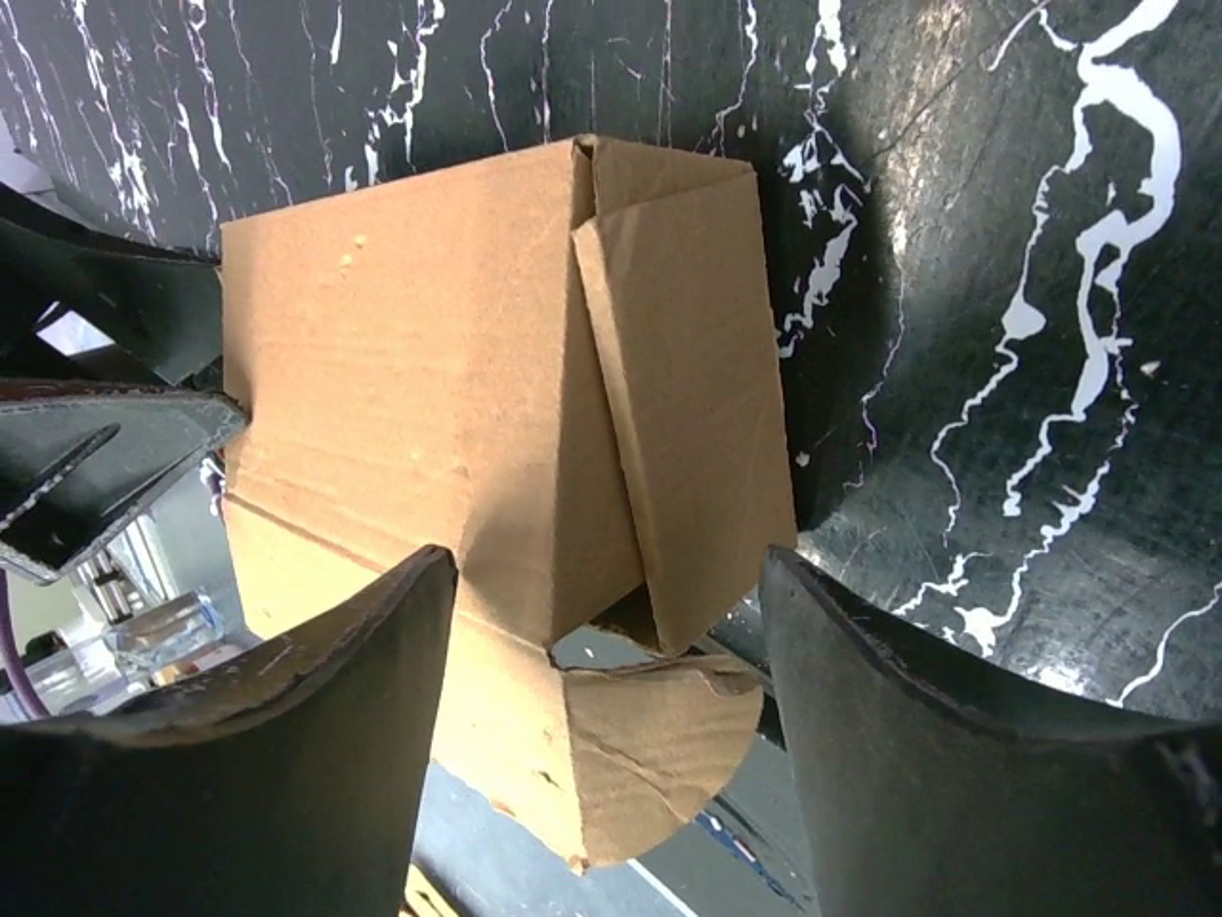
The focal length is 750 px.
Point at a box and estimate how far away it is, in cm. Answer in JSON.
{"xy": [506, 358], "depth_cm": 14.0}
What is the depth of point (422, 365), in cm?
16.2
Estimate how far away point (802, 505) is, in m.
0.187
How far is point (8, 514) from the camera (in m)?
0.223
